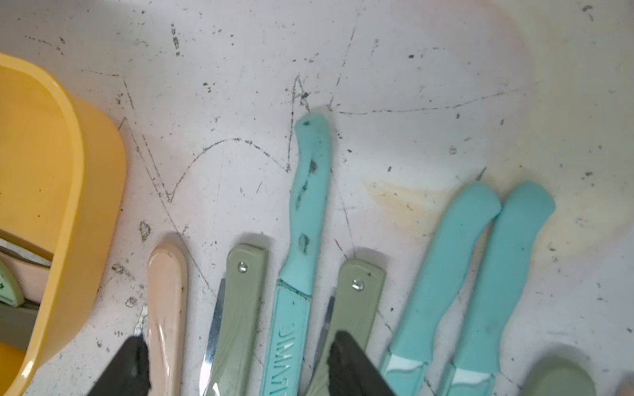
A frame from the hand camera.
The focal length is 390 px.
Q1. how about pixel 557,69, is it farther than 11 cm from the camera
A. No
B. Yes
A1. B. Yes

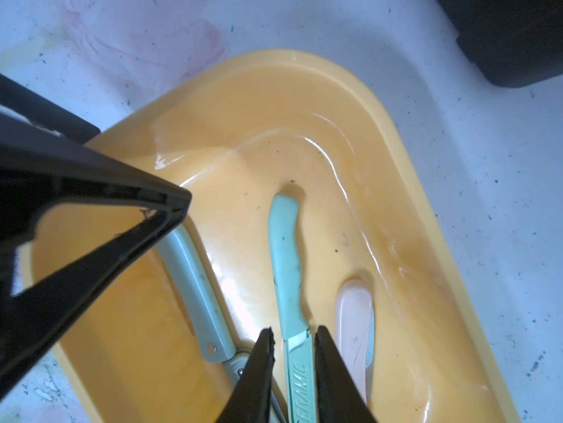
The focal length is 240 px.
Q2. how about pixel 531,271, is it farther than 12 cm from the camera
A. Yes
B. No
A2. A. Yes

